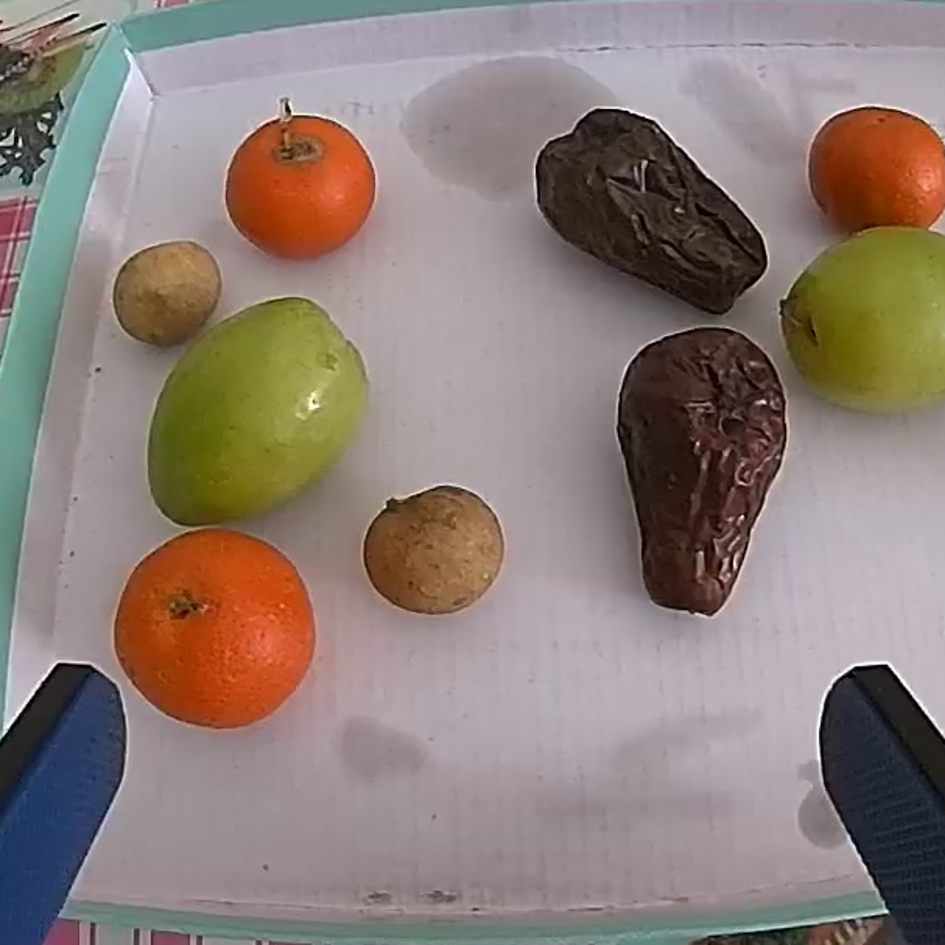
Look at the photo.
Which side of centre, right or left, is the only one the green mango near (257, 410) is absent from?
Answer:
right
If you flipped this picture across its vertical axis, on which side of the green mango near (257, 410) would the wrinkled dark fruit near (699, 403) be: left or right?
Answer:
left
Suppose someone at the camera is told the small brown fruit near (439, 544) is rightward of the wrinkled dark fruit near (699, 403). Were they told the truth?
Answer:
no
